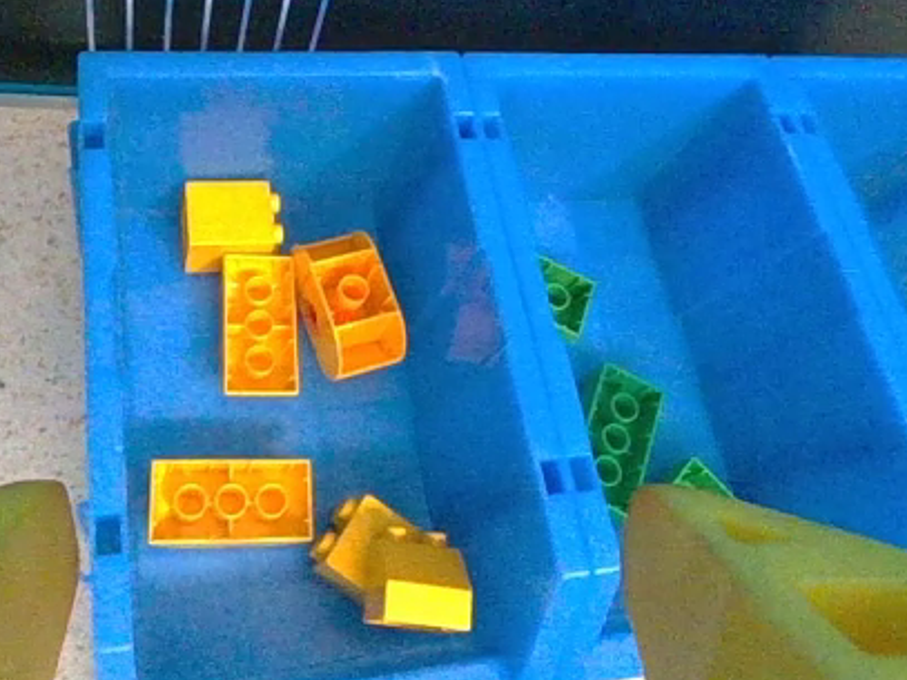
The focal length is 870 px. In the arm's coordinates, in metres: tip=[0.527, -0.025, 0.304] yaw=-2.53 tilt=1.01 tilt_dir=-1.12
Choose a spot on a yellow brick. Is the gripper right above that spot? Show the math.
Yellow brick: at (420, 591)
Spot straight below the gripper: (178, 655)
Gap right in the picture ≈ 0.078 m
Gap up in the picture ≈ 0.019 m
Picture right, in the arm's axes = (cos(yaw), sin(yaw)) = (cos(-2.53), sin(-2.53)) = (-0.819, -0.574)
Picture up, in the arm's axes = (-sin(yaw), cos(yaw)) = (0.574, -0.819)
Move = gap right · picture right + gap up · picture up = 0.078 · (-0.819, -0.574) + 0.019 · (0.574, -0.819) = (-0.053, -0.060) m
New position = tip + move = (0.527, -0.025) + (-0.053, -0.060) = (0.474, -0.085) m
Length of the move = √((-0.053)² + (-0.060)²) = 0.080 m
Lined up (within 0.02 m)? 0.080 ≥ 0.02, so no
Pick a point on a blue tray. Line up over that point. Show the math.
Blue tray: at (228, 647)
Spot straight below the gripper: (178, 655)
Gap right in the picture ≈ 0.020 m
Gap up in the picture ≈ 0.003 m
Picture right, in the arm's axes = (cos(yaw), sin(yaw)) = (cos(-2.53), sin(-2.53)) = (-0.819, -0.574)
Picture up, in the arm's axes = (-sin(yaw), cos(yaw)) = (0.574, -0.819)
Move = gap right · picture right + gap up · picture up = 0.020 · (-0.819, -0.574) + 0.003 · (0.574, -0.819) = (-0.015, -0.014) m
New position = tip + move = (0.527, -0.025) + (-0.015, -0.014) = (0.512, -0.039) m
Length of the move = √((-0.015)² + (-0.014)²) = 0.021 m
Lined up already (within 0.02 m)? 0.021 ≥ 0.02, so no
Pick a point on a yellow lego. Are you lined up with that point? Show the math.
Yellow lego: at (228, 219)
Spot straight below the gripper: (178, 655)
Gap right in the picture ≈ 0.004 m
Gap up in the picture ≈ 0.173 m
Picture right, in the arm's axes = (cos(yaw), sin(yaw)) = (cos(-2.53), sin(-2.53)) = (-0.819, -0.574)
Picture up, in the arm's axes = (-sin(yaw), cos(yaw)) = (0.574, -0.819)
Move = gap right · picture right + gap up · picture up = 0.004 · (-0.819, -0.574) + 0.173 · (0.574, -0.819) = (0.096, -0.144) m
New position = tip + move = (0.527, -0.025) + (0.096, -0.144) = (0.623, -0.169) m
Length of the move = √(0.096² + (-0.144)²) = 0.173 m
Lined up (within 0.02 m)? 0.173 ≥ 0.02, so no
